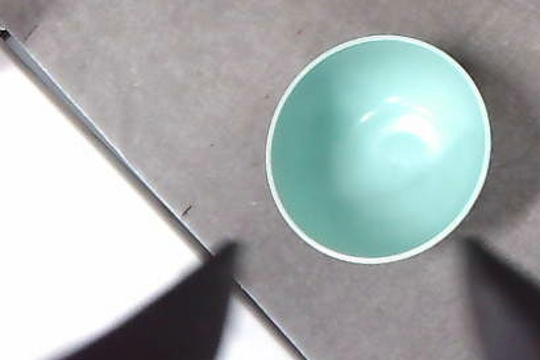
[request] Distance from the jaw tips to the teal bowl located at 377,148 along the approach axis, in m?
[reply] 0.221 meters.
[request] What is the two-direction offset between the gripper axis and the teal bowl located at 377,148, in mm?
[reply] 17 millimeters right; 76 millimeters down.
